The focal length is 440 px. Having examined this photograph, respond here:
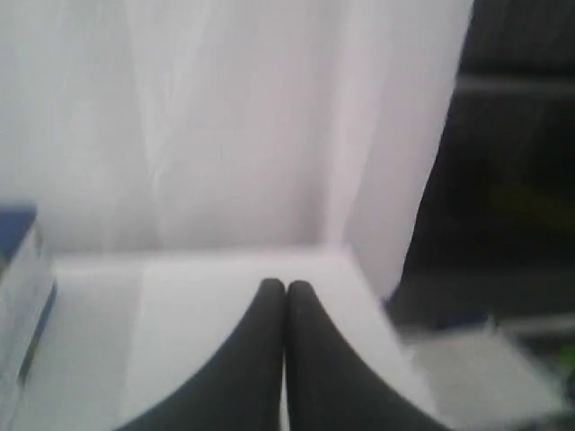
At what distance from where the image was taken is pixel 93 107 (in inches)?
21.03

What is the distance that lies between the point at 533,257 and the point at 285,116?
6.587 feet

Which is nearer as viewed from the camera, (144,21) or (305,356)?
(305,356)

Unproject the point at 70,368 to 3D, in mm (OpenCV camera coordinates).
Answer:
(-215, 172, 446)

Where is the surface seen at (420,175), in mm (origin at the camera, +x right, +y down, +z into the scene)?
(197, -31, 647)

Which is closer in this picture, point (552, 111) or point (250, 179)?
point (250, 179)

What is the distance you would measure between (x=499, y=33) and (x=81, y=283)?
1459mm

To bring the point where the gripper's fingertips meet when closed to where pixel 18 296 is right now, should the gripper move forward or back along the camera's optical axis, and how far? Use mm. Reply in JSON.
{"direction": "forward", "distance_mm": 290}

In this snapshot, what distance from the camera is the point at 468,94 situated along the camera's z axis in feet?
5.786

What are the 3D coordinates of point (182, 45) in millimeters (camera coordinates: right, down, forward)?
(-121, -177, 520)

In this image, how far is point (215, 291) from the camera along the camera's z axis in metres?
0.581

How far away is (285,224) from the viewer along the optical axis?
0.679 m

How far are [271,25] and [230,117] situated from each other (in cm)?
12.3

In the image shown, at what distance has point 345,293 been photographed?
1.990 feet

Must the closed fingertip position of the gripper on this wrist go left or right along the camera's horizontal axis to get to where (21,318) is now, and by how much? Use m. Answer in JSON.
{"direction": "left", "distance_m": 0.245}

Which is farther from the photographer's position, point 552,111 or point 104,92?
point 552,111

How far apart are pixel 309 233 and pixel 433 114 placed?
0.253 m

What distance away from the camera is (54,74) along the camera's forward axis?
1.668 feet

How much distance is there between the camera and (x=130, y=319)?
20.47 inches

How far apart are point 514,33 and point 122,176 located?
1.405 m

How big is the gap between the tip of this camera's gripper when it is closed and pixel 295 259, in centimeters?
55.2

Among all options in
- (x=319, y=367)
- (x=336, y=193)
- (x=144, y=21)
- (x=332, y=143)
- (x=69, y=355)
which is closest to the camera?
(x=319, y=367)

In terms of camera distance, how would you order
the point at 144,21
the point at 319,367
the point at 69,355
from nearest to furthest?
the point at 319,367, the point at 69,355, the point at 144,21

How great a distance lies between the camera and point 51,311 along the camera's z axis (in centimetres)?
51.8

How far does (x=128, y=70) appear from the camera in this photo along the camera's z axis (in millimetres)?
523

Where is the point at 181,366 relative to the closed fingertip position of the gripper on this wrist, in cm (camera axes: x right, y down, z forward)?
(-10.7, 14.5, 34.2)

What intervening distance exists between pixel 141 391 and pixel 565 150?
6.933 ft
